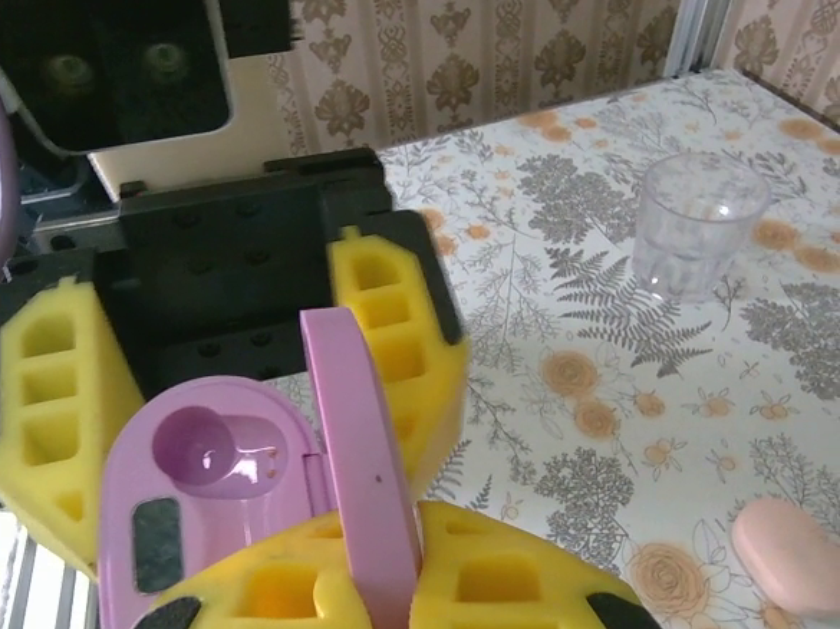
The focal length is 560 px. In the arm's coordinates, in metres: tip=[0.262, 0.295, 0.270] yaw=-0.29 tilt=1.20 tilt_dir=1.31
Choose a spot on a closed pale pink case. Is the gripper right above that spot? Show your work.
Closed pale pink case: at (790, 550)
Spot straight below the gripper: (391, 532)
Gap right in the picture ≈ 0.191 m
Gap up in the picture ≈ 0.071 m (as if seen from straight overhead; perspective puts the point's pixel below the landing spot)
Picture right, in the arm's axes = (cos(yaw), sin(yaw)) = (cos(-0.29), sin(-0.29)) = (0.958, -0.286)
Picture up, in the arm's axes = (-sin(yaw), cos(yaw)) = (0.286, 0.958)
Move = gap right × picture right + gap up × picture up = 0.191 × (0.958, -0.286) + 0.071 × (0.286, 0.958) = (0.203, 0.013) m
Goal = tip + move = (0.262, 0.295) + (0.203, 0.013) = (0.465, 0.308) m
Distance to move = √(0.203² + 0.013²) = 0.203 m
Lined up (within 0.02 m)? 0.203 ≥ 0.02, so no
